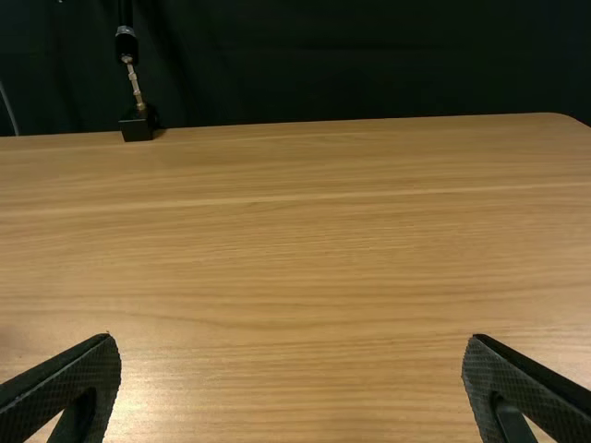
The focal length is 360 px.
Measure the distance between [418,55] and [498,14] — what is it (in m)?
0.134

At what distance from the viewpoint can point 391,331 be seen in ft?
0.874

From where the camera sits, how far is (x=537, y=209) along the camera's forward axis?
1.250 ft

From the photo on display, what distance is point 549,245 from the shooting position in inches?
13.21

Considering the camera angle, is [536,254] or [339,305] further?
[536,254]

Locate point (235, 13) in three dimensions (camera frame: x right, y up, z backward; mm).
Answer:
(-93, 359, -608)

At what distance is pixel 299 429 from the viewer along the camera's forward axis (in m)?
0.214

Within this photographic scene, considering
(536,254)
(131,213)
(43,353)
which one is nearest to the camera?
(43,353)

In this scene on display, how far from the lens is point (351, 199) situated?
1.344 feet

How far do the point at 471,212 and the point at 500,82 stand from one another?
1.336ft

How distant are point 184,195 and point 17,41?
1.701 ft

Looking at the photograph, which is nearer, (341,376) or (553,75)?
(341,376)

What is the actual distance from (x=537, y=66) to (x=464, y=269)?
20.84 inches

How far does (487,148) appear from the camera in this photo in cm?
50.1

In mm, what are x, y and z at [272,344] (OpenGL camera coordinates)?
(-12, -89, -261)

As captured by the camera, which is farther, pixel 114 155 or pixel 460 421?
pixel 114 155

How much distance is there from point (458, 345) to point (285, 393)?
0.128 meters

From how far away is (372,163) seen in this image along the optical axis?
0.476 metres

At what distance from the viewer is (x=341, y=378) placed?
0.238m

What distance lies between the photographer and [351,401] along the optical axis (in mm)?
226

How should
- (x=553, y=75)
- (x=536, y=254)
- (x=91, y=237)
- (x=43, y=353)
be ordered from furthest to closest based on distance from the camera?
(x=553, y=75) → (x=91, y=237) → (x=536, y=254) → (x=43, y=353)

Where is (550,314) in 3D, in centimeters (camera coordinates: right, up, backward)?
(20.1, -7.0, -27.2)

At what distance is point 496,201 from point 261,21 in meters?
0.479
